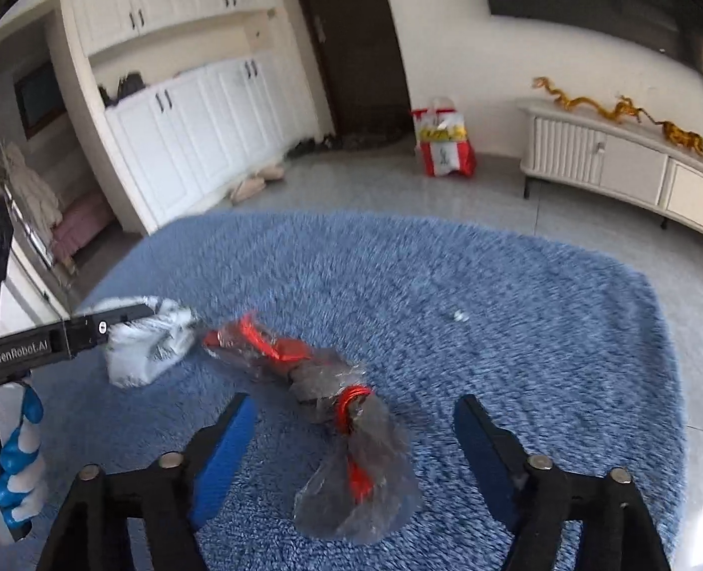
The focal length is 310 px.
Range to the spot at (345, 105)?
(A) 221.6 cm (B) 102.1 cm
A
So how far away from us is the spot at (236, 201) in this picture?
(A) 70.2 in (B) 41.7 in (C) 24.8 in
A
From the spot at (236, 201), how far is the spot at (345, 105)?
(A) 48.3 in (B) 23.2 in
A
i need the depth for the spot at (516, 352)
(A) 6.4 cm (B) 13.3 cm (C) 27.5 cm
B
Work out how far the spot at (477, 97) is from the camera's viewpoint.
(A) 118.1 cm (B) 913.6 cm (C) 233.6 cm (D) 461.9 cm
A
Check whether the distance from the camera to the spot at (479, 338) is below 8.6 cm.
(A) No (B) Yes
A
